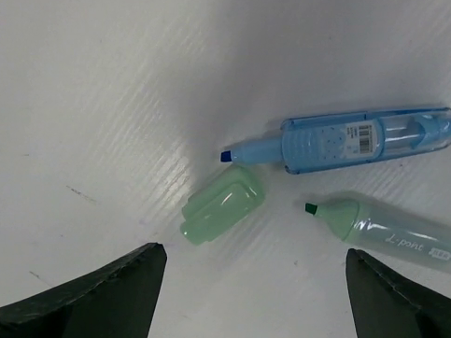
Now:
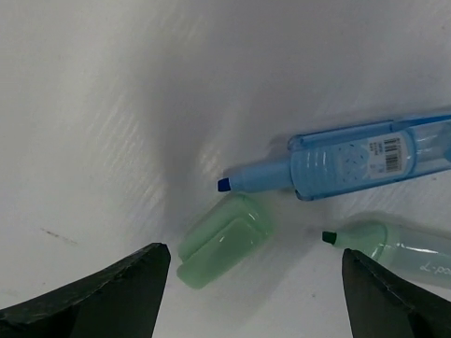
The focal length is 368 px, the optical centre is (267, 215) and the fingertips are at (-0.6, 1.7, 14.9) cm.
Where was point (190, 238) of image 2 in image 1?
[193, 201]
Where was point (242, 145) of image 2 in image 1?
[244, 123]
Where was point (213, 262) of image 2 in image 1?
[212, 223]
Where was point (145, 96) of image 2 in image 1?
[167, 78]
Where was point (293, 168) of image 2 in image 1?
[284, 145]
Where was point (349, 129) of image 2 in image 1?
[332, 116]
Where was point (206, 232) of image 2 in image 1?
[207, 196]
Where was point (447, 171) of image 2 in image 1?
[410, 157]
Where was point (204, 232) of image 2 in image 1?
[205, 196]
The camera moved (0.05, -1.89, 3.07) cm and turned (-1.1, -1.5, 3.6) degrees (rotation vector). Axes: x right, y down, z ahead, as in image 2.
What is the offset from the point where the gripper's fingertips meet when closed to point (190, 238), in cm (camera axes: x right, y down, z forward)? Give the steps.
Match in image 1: (193, 201)
Lens distortion: small
With the camera's turn undone = (193, 201) rotated by (1.1, 1.5, -3.6) degrees = (202, 198)
Shift in y = 198 − 238 = -40 px
Pixels from centre = 198 − 215 = -17 px
Depth = (focal length × move down − pixels from centre × move ahead) / shift = (368 × (-1.89) − (-17) × 3.07) / (-40) = (-695.52 − (-52.19)) / (-40) = -643.33 / (-40) = 16.1 cm
Right of the camera = (x − centre x) × depth / focal length = (190 − 267) × 16.1 / 368 = -3.4 cm
Down from the camera = (y − centre y) × depth / focal length = (238 − 215) × 16.1 / 368 = 1.0 cm
Offset = (right, down, depth) − fingertips = (-3.4, 1.0, 16.1) − (-0.6, 1.7, 14.9) = (-2.8, -0.7, 1.2) cm
Between the fingers? maybe
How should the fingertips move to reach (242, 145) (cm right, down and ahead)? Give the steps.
Match in image 1: (244, 123)
Lens distortion: small
With the camera's turn undone = (244, 123) rotated by (1.1, 1.5, -3.6) degrees = (248, 117)
Shift in y = 117 − 145 = -28 px
Pixels from centre = 117 − 215 = -98 px
Depth = (focal length × move down − pixels from centre × move ahead) / shift = (368 × (-1.89) − (-98) × 3.07) / (-28) = (-695.52 − (-300.86)) / (-28) = -394.66 / (-28) = 14.1 cm
Right of the camera = (x − centre x) × depth / focal length = (242 − 267) × 14.1 / 368 = -1.0 cm
Down from the camera = (y − centre y) × depth / focal length = (145 − 215) × 14.1 / 368 = -2.7 cm
Offset = (right, down, depth) − fingertips = (-1.0, -2.7, 14.1) − (-0.6, 1.7, 14.9) = (-0.4, -4.4, -0.8) cm
Between the fingers? no
